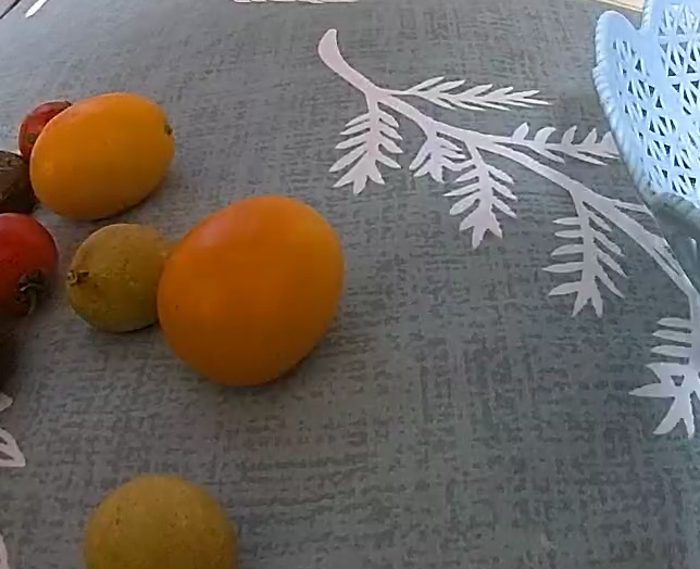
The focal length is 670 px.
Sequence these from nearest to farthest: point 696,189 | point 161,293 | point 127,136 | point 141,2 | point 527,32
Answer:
point 161,293, point 696,189, point 127,136, point 527,32, point 141,2

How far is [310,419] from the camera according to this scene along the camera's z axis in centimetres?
13.4

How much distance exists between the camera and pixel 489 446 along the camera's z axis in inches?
4.92

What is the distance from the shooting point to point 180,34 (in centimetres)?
29.6

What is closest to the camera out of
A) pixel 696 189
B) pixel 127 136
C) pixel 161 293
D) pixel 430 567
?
pixel 430 567

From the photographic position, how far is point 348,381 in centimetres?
14.1

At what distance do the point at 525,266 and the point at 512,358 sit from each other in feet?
0.10

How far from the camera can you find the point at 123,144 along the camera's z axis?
18.4cm

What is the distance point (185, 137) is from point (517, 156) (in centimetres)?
11.1

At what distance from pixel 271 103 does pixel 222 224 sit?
0.11 metres

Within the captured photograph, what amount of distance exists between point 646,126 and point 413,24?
151 millimetres

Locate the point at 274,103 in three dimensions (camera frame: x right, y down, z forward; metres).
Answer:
(-0.027, -0.065, 0.232)

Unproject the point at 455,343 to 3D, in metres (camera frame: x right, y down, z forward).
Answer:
(0.023, 0.013, 0.145)

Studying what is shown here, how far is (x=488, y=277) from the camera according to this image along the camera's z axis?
15.9 centimetres

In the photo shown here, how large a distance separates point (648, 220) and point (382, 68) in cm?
11.7

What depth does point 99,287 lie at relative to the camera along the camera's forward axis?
0.490ft

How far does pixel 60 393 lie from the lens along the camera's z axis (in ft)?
0.48

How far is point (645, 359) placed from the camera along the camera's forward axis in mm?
137

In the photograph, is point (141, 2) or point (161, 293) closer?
point (161, 293)

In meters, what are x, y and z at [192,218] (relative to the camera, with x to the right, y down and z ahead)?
(-0.045, -0.020, 0.190)

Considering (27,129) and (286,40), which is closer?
(27,129)

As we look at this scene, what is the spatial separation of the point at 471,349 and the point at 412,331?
0.046 ft

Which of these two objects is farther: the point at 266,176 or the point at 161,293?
the point at 266,176
